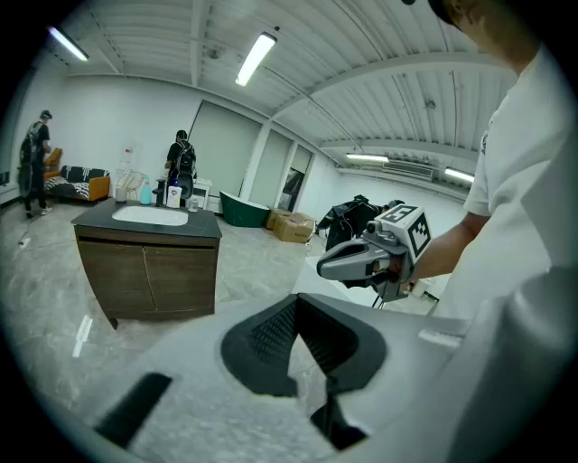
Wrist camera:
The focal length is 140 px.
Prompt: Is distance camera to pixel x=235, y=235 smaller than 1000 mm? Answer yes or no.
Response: No

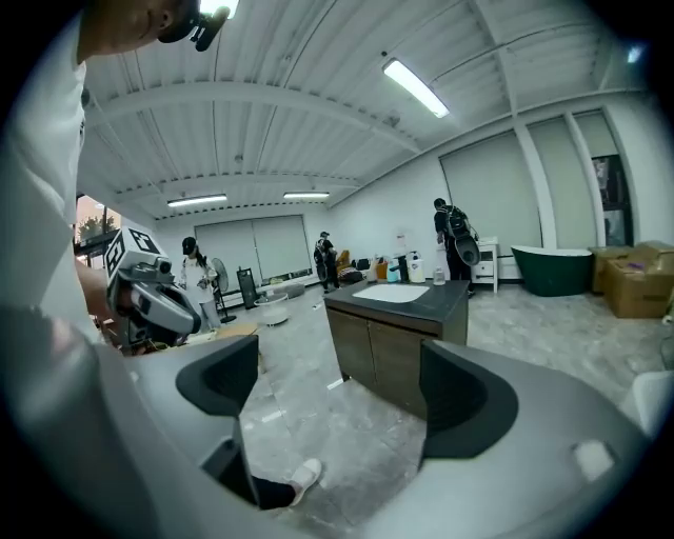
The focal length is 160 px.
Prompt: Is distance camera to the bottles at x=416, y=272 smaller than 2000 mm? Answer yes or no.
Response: Yes

